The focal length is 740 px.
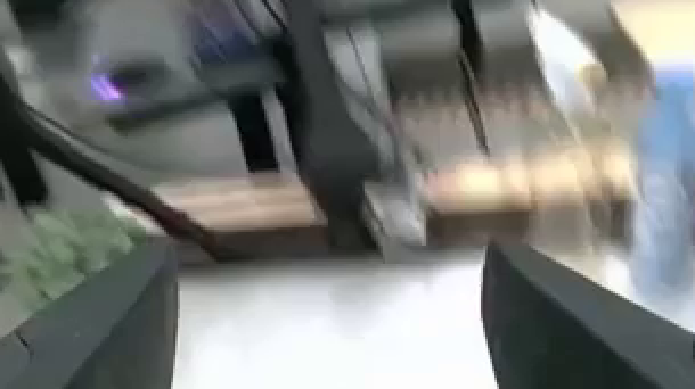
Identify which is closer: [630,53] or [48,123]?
[48,123]

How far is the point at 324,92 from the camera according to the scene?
2.560 feet

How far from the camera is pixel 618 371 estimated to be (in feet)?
0.246

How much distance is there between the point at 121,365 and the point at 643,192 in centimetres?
72.6

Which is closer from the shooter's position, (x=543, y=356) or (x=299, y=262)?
(x=543, y=356)

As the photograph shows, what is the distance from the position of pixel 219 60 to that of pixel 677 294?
83.1cm

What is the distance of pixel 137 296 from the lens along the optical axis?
82 mm

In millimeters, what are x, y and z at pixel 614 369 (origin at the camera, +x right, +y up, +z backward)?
(25, -17, -76)

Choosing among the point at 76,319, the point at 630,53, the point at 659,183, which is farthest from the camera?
the point at 630,53

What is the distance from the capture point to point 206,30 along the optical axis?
140.7cm

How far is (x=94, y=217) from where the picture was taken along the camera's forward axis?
2.619 ft

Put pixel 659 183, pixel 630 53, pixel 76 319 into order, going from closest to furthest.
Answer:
pixel 76 319, pixel 659 183, pixel 630 53

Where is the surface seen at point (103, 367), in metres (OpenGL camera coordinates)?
(-0.024, -0.017, -0.070)

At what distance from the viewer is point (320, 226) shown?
0.928 meters

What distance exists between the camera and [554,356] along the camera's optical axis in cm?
8.7

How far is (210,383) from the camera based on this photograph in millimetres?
762

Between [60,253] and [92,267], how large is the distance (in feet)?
0.132

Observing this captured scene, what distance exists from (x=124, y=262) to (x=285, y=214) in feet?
2.815

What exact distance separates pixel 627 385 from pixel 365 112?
2.396 feet

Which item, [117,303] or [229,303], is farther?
[229,303]

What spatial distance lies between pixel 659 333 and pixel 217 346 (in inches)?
29.90

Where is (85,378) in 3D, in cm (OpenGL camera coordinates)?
(-2.4, -1.7, -6.6)

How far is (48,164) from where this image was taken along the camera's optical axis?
0.805 m
